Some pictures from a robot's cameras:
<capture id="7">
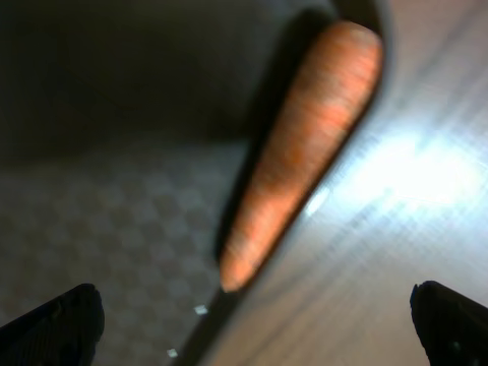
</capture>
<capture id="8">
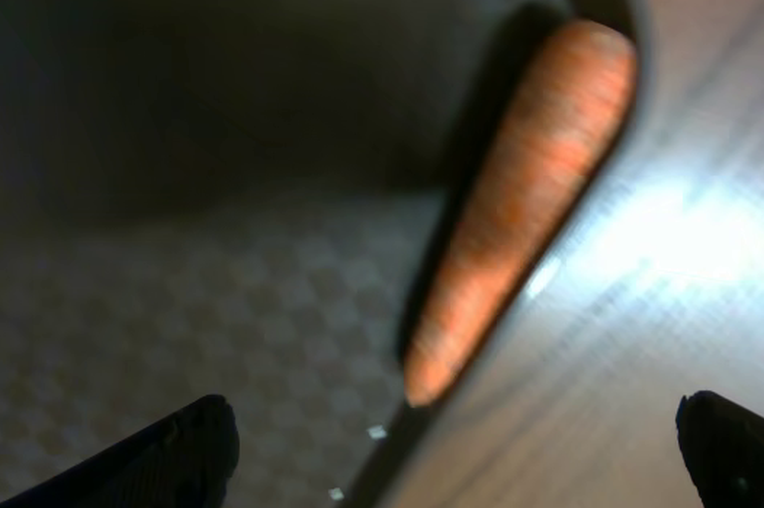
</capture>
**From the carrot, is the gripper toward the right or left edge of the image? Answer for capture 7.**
left

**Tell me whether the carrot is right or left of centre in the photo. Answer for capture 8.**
right

